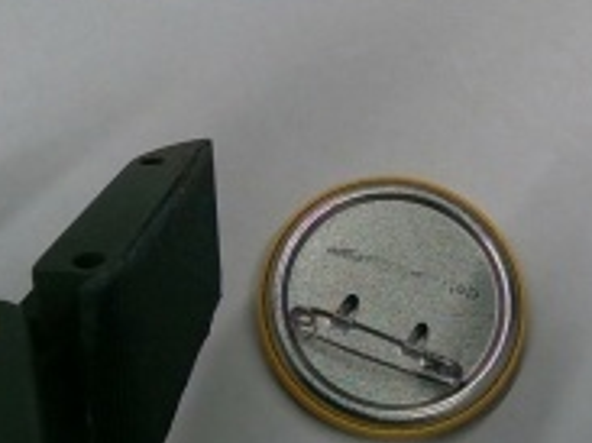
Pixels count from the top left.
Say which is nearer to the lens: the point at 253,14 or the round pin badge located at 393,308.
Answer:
The round pin badge located at 393,308
